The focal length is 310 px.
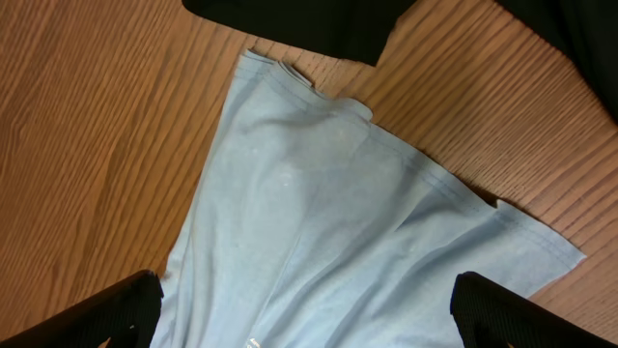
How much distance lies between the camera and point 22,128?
0.282 m

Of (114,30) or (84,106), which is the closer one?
(114,30)

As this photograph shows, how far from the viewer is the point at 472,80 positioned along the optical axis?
0.703 ft

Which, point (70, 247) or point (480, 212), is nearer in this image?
point (480, 212)

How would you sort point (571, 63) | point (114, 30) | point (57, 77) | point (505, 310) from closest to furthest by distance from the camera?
point (505, 310)
point (571, 63)
point (114, 30)
point (57, 77)

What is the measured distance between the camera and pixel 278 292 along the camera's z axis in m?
0.295

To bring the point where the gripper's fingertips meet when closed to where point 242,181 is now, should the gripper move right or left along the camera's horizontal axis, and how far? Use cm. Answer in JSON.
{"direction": "left", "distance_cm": 5.3}

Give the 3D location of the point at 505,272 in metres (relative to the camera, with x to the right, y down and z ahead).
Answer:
(0.163, 0.081, 0.254)

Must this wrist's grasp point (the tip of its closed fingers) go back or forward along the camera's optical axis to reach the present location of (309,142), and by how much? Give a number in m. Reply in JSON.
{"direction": "forward", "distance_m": 0.149}

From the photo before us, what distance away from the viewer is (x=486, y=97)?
0.216 meters

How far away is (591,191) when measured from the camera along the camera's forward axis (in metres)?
0.225

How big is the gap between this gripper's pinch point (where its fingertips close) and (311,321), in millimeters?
233

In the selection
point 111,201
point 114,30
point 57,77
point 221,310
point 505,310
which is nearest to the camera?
point 505,310

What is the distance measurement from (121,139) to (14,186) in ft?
0.446

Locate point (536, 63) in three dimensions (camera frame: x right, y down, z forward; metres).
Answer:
(0.152, -0.072, 0.205)

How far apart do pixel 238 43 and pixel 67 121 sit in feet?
0.566

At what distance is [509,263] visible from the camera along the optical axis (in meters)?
0.251

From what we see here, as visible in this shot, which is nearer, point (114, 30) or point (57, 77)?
point (114, 30)

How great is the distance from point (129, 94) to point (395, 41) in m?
0.212

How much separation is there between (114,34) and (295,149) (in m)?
0.168

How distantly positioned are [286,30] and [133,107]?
14.3 cm

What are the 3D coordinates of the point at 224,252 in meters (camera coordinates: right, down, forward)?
(-0.076, 0.074, 0.290)

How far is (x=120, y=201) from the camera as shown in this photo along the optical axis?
0.954 ft

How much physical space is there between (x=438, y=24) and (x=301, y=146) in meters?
0.127

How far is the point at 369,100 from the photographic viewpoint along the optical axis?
9.01 inches

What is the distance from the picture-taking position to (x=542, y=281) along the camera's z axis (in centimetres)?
25.2

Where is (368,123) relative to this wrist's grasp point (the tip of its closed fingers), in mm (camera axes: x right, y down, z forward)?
(47, -72, 139)
